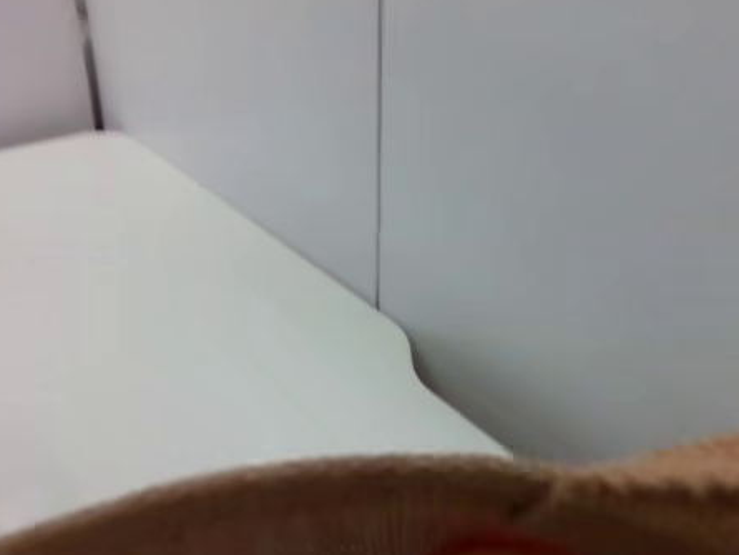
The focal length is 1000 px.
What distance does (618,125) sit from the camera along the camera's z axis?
1.242ft

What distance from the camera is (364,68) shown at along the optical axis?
1.662 ft

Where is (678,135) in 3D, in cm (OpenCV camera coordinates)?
(10.8, -5.0, 35.7)

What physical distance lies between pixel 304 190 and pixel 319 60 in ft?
0.279

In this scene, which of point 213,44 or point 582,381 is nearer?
point 582,381

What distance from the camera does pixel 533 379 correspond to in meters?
0.463

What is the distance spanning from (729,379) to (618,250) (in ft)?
0.212

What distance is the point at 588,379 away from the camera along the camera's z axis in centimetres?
43.3

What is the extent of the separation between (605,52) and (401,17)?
0.126 m

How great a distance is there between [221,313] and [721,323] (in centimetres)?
29.2

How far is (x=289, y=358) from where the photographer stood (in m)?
0.528

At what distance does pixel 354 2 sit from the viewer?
49.8 centimetres

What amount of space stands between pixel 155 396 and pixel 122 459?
0.163ft

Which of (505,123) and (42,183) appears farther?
(42,183)

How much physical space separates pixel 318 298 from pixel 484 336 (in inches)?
5.12

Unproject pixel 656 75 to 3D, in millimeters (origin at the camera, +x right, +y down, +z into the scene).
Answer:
(100, -70, 357)

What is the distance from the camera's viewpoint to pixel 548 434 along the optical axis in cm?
46.6

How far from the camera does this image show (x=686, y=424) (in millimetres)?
394

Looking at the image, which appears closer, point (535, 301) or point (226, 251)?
point (535, 301)

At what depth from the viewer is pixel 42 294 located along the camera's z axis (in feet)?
1.932

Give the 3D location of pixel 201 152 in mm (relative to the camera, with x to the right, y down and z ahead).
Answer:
(-117, -88, 706)
